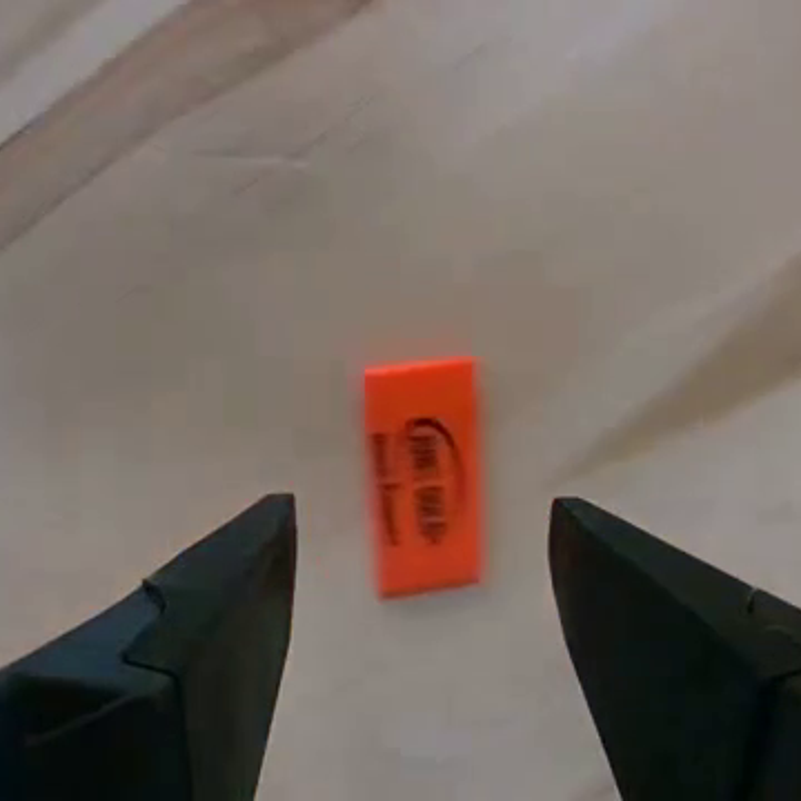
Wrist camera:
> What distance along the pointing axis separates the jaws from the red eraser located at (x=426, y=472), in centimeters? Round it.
Roughly 3 cm ahead of the tips.
